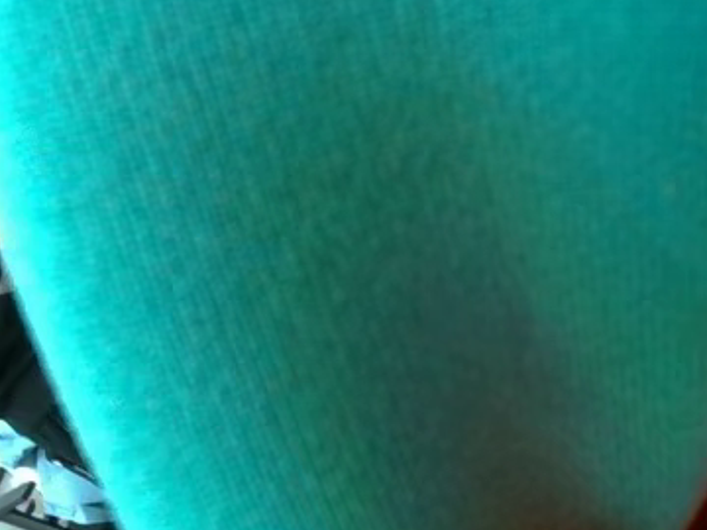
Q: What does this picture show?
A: It shows a blurry close-up of a teal, finely ribbed surface that blocks most of the camera's view, with a sliver of cluttered background at the lower left.
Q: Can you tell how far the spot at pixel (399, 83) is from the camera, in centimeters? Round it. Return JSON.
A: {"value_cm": 5}
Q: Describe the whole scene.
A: A blurry teal surface with a fine ribbed, fabric-like texture fills almost the entire view, brighter along its left edge and darker toward the lower middle. At the lower left, a small part of the background shows something black with light blue and white shapes below it. There is a bit of dark red in the bottom right corner.
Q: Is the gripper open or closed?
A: Can't tell, no gripper is clearly visible
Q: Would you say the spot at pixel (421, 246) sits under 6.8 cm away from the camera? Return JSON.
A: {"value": true}
